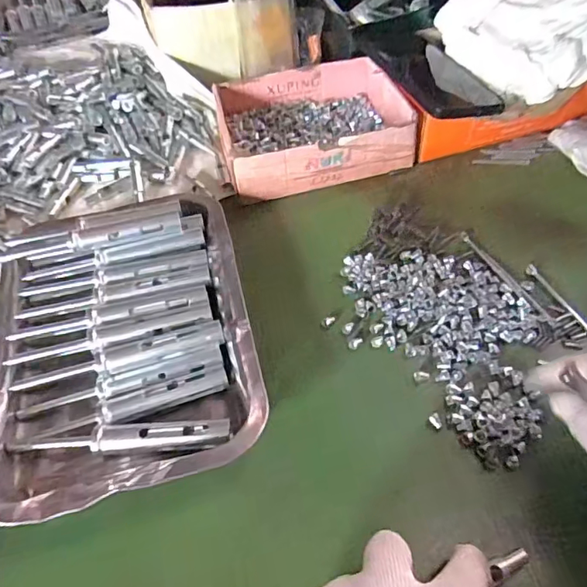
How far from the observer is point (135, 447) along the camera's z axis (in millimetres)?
315

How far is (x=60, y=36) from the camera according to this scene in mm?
706

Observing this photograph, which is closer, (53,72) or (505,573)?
(505,573)

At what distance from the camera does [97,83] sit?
0.57 meters

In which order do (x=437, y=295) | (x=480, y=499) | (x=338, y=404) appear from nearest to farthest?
(x=480, y=499)
(x=338, y=404)
(x=437, y=295)

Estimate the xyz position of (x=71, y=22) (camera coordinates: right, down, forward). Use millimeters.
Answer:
(-311, -379, 702)

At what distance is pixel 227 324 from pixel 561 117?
1.215ft

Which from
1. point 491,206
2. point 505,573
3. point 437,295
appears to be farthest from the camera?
point 491,206

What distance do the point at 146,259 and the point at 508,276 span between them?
28.7 cm

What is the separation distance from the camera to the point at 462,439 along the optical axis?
1.057 feet

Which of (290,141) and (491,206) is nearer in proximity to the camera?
(491,206)

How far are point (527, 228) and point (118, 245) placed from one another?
343mm

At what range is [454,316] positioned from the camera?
0.38 metres

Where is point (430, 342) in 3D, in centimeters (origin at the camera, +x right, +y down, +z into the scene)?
(10.0, 3.6, 36.5)

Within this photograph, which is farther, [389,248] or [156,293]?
[389,248]

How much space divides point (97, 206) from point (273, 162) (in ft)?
0.60

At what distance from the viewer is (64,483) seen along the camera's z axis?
1.043 ft

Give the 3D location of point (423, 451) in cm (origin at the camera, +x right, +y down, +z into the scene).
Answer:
(8.5, 10.2, 32.6)

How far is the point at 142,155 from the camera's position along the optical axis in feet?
1.70

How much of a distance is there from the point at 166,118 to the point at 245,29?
123mm

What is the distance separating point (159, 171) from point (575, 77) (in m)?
0.39

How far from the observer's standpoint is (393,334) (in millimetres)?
370

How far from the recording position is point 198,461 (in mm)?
301
